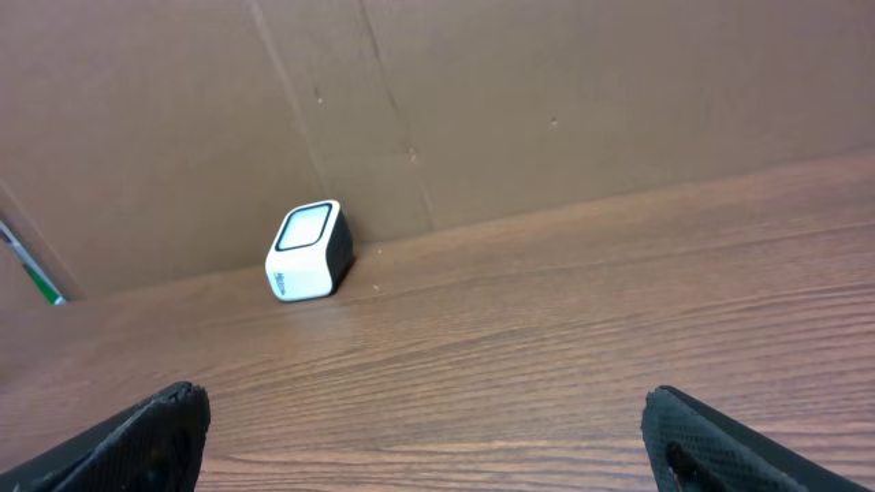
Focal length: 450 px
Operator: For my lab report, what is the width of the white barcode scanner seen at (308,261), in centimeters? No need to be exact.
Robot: About 12 centimeters.
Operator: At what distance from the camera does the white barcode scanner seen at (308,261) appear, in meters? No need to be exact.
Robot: About 0.55 meters.
